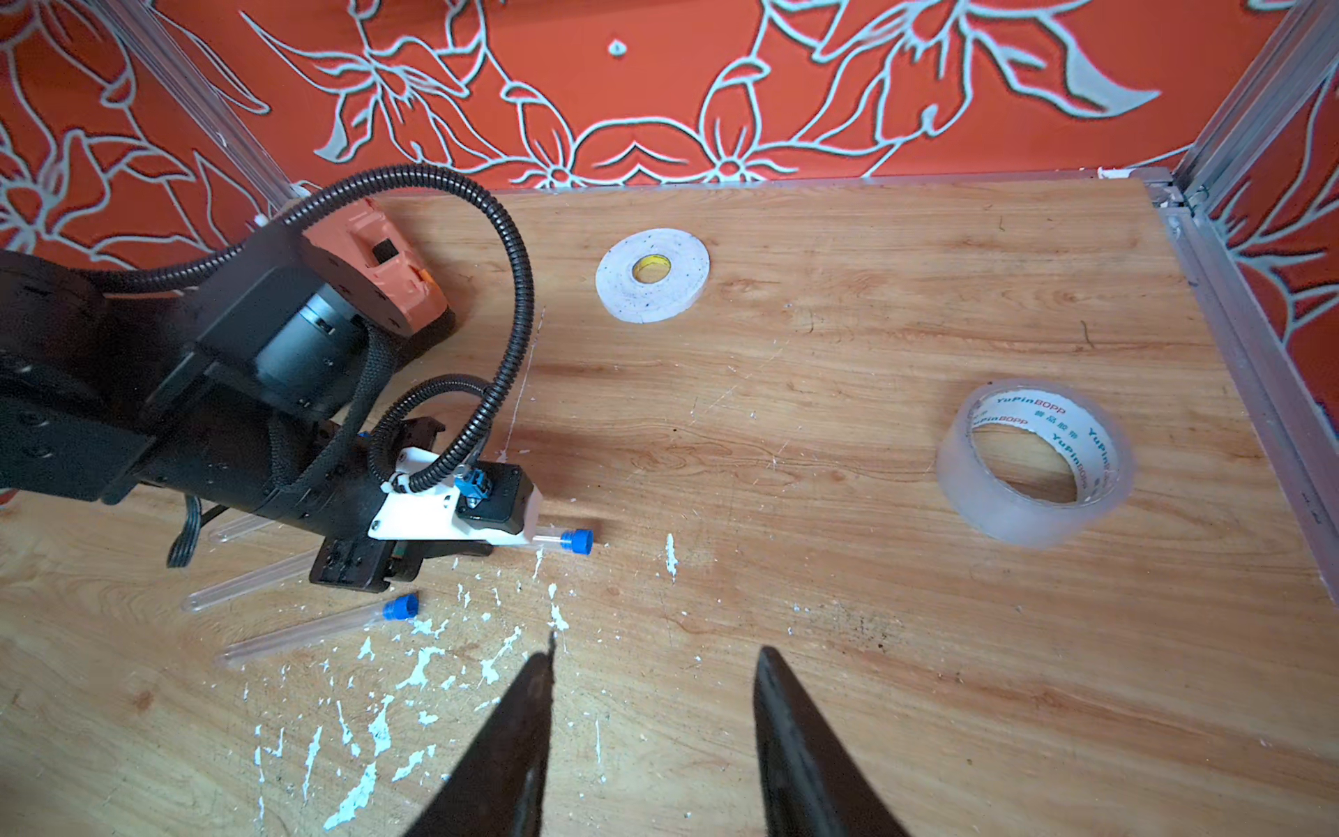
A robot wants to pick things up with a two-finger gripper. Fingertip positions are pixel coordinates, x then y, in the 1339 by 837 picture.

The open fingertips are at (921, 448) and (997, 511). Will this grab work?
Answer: No

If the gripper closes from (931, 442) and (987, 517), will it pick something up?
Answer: No

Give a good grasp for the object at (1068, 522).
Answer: [[1057, 490], [1117, 532]]

